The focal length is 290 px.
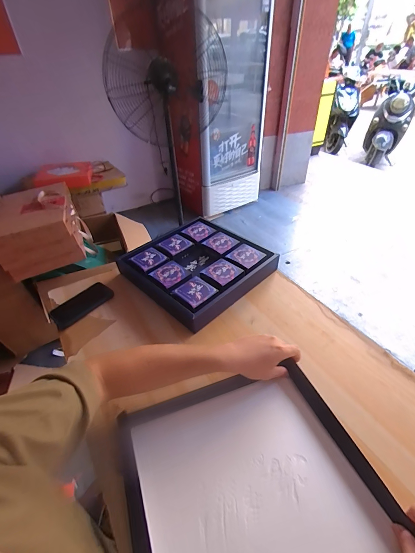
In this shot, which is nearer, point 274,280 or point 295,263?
point 274,280

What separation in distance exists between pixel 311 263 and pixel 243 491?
6.749 feet

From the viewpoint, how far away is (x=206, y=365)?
51.6cm

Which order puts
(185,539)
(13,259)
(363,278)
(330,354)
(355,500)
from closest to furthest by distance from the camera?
(185,539) → (355,500) → (330,354) → (13,259) → (363,278)

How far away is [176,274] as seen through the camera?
781 mm

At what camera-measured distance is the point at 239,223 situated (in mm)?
2720

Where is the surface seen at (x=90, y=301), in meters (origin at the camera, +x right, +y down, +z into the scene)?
(-0.317, 0.068, 0.774)

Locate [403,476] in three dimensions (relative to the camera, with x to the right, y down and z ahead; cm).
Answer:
(31.4, 32.1, 45.6)

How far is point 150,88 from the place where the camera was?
5.230 feet

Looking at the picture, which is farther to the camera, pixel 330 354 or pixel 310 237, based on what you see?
pixel 310 237

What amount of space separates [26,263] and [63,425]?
1058 millimetres

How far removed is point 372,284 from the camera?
2.122m

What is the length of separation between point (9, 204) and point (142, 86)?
93.9cm

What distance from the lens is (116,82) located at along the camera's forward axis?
1.484 metres

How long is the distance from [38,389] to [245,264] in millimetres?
578

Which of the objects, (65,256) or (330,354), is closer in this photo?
(330,354)

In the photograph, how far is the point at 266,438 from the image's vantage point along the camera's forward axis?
50.8 centimetres

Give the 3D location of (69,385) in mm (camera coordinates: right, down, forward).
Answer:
(-194, 154, 401)

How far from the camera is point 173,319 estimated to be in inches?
29.77

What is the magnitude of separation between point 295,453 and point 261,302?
1.187 feet

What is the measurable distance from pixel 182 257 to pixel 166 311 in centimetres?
19.3

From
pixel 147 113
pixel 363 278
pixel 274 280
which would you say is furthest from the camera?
pixel 363 278

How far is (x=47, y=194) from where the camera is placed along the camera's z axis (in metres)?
1.417
